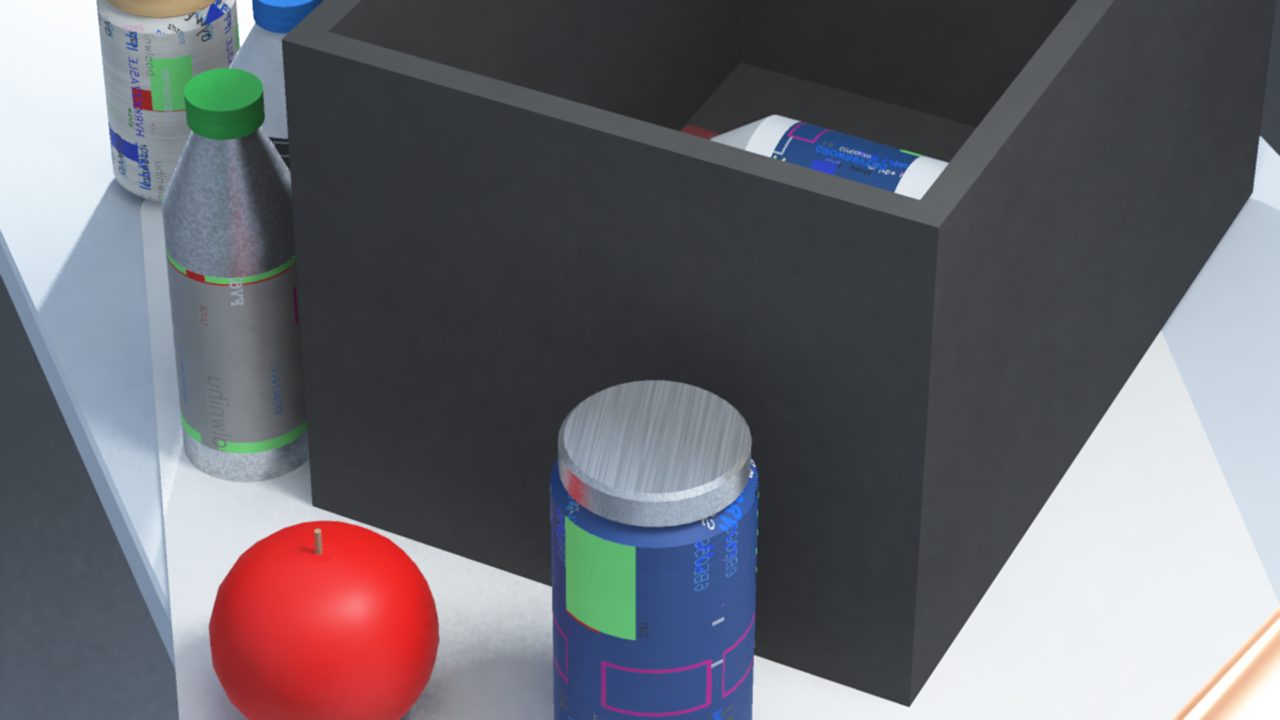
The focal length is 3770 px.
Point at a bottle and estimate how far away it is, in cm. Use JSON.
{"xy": [234, 287], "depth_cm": 145.8}
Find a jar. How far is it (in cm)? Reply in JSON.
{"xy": [653, 557], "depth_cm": 129.4}
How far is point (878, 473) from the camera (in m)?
1.354
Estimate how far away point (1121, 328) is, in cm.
153.9
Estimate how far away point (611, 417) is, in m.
1.316
